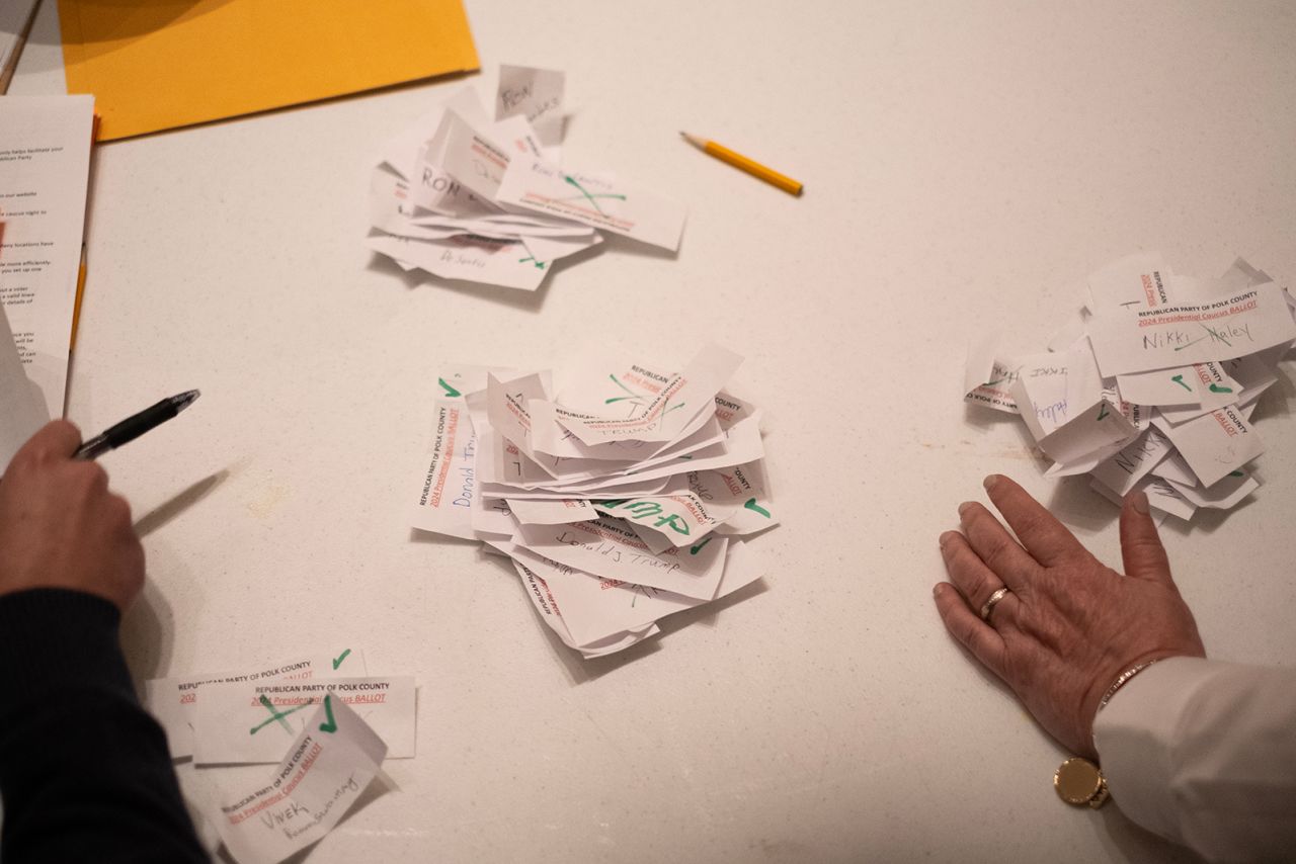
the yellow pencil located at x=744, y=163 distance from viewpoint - 0.860 m.
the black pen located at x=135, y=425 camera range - 0.695 m.
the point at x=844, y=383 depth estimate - 0.781 m.
